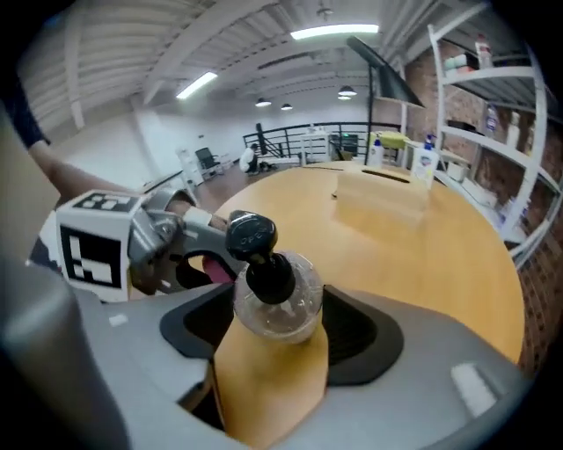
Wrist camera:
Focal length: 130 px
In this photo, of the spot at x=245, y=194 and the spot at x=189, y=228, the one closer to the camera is the spot at x=189, y=228.
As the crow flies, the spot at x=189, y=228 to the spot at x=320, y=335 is 0.196 meters.
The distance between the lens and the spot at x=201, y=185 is 3.405 meters.
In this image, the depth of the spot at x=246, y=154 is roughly 2.746 meters.
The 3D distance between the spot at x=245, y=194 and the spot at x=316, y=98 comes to 5.326 meters.
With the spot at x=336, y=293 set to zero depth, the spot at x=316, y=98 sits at 3.492 meters.
